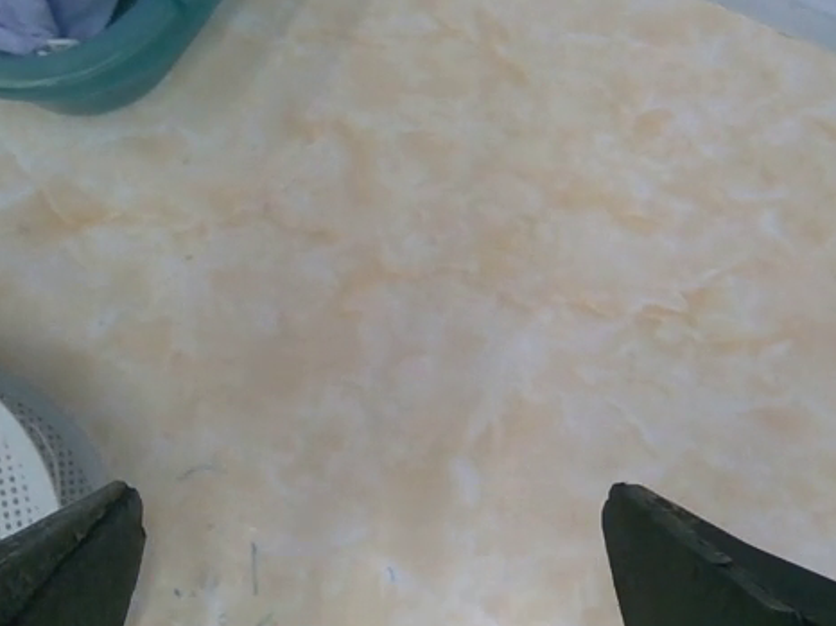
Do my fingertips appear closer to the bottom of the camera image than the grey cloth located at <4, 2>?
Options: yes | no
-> yes
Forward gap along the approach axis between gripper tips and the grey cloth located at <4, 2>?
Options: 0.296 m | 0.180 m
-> 0.296 m
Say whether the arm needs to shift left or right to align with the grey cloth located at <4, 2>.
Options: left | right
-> left
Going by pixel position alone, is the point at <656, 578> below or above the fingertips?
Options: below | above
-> below
